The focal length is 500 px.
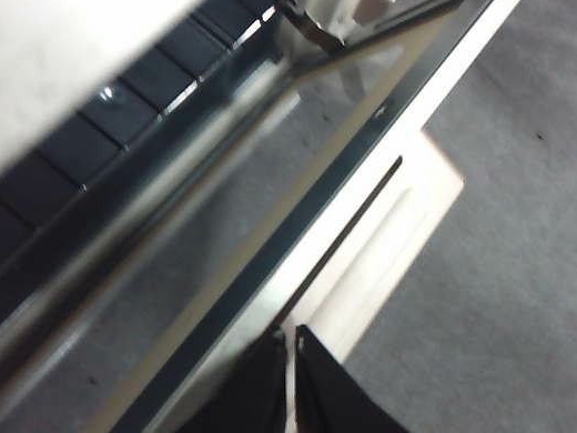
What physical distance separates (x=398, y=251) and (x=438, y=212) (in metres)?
0.021

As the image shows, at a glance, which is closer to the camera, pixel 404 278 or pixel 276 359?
pixel 276 359

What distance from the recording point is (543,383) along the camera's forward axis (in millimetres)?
328

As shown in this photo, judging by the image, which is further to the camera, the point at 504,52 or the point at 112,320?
the point at 504,52

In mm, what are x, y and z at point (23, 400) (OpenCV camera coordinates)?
(-140, 97, 268)

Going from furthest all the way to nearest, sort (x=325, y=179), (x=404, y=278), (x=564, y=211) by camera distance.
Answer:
(x=564, y=211), (x=404, y=278), (x=325, y=179)

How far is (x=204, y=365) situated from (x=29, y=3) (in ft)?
0.324

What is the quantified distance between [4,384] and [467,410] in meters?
0.268

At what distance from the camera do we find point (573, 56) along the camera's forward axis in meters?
0.415

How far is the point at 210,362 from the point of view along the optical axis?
10.6cm

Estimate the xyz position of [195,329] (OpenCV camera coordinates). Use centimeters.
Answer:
(-2.2, 2.6, 11.8)

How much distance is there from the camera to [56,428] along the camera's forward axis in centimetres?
26.7

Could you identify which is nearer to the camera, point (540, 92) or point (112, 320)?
point (112, 320)

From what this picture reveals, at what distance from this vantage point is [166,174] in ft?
0.941

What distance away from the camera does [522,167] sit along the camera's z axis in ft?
1.227

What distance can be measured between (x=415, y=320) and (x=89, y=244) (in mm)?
202

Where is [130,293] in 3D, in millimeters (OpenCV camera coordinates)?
(-92, 45, 294)

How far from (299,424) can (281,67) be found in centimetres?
24.7

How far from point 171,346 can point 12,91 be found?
0.084 m

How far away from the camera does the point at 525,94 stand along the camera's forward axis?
15.51 inches

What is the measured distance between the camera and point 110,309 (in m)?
0.289

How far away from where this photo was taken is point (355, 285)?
0.152 meters

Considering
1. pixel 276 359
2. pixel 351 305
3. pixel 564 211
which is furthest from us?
pixel 564 211
